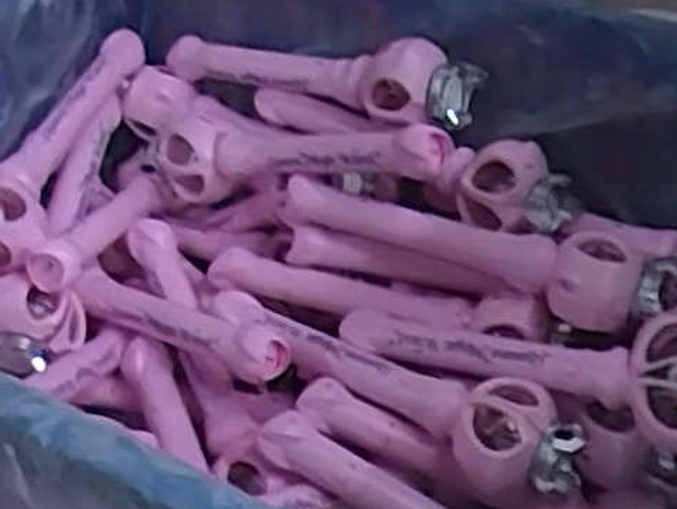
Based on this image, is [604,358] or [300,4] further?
[300,4]

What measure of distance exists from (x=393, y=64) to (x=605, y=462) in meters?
0.395

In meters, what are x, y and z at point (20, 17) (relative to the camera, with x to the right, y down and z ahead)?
(-0.305, -0.227, 0.947)

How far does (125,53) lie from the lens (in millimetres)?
1058

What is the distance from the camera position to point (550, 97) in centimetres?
89.9

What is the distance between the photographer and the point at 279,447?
82.4 cm

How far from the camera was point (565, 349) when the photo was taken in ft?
2.785

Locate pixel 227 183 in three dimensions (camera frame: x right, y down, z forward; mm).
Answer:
(-115, -73, 1029)

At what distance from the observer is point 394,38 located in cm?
93.7

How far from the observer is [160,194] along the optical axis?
3.529 feet

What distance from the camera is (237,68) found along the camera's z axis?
3.385ft

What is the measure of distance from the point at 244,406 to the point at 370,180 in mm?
251

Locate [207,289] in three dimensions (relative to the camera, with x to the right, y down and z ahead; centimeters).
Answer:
(-12.9, 3.5, 98.2)

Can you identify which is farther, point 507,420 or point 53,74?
point 53,74

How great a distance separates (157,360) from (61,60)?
311mm

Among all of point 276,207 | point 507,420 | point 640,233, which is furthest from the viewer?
point 276,207

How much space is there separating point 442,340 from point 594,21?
0.305 m

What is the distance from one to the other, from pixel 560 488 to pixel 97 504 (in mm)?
487

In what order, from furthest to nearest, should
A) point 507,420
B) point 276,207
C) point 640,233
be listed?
point 276,207 > point 640,233 > point 507,420

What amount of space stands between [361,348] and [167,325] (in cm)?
17.9

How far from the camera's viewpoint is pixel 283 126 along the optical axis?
3.401ft

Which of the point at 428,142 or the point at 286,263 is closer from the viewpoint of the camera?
the point at 428,142

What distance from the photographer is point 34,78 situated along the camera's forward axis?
973 mm
